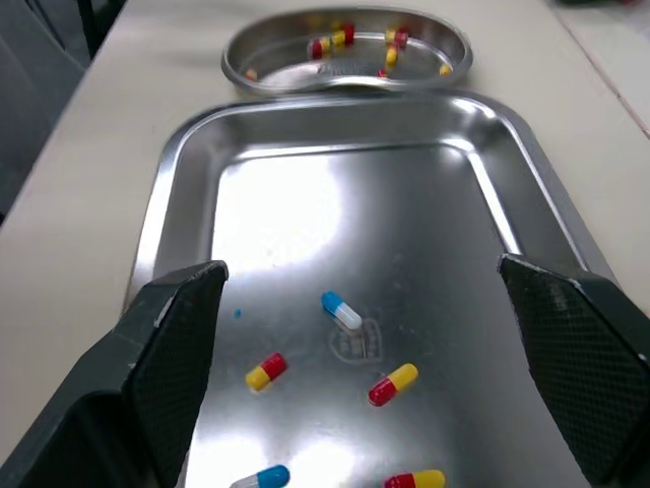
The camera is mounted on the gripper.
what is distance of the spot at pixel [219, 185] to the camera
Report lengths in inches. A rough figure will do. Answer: roughly 9 inches
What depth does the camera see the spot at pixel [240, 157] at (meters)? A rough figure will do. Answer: roughly 0.25 meters
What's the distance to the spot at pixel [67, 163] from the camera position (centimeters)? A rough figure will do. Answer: roughly 25 centimeters
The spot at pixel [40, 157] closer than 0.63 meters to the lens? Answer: yes
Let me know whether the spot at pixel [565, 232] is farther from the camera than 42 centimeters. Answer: no
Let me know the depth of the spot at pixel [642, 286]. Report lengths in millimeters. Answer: roughly 187 millimeters
